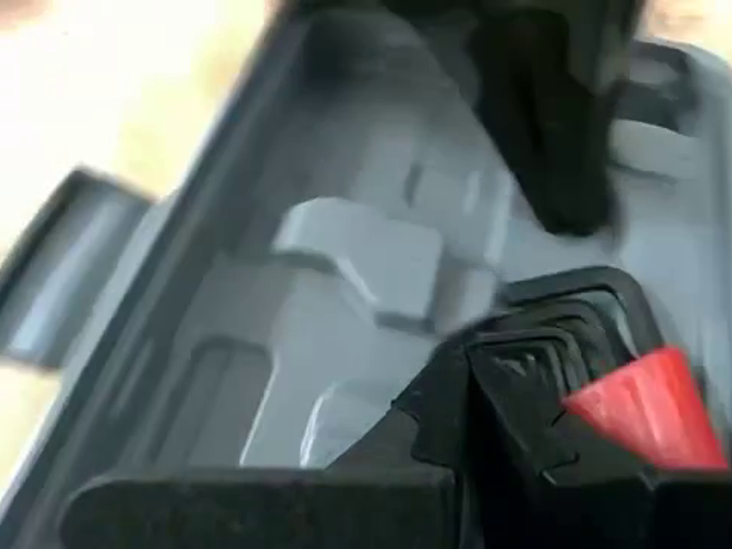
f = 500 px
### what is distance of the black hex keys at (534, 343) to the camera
About 11 cm

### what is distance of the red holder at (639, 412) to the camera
About 9 cm

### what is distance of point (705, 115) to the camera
About 13 cm

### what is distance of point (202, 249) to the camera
About 13 cm

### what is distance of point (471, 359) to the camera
About 9 cm

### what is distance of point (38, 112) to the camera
About 17 cm

